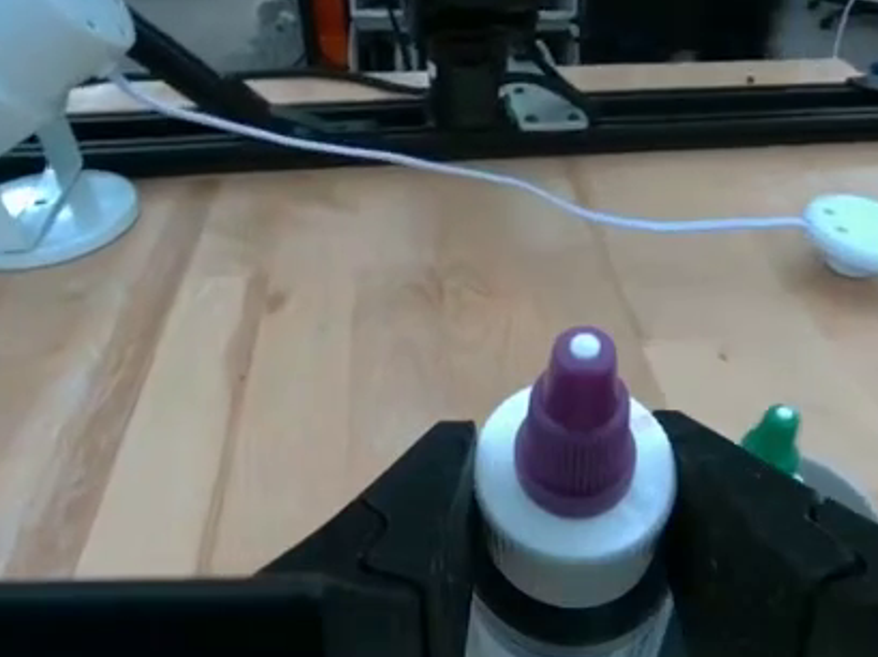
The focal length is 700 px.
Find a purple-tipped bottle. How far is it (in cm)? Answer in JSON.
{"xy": [576, 447], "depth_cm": 8.1}
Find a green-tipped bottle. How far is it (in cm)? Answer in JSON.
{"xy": [773, 426], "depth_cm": 14.4}
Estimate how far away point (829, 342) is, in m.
0.35
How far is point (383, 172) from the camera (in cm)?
48.0
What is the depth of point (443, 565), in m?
0.07
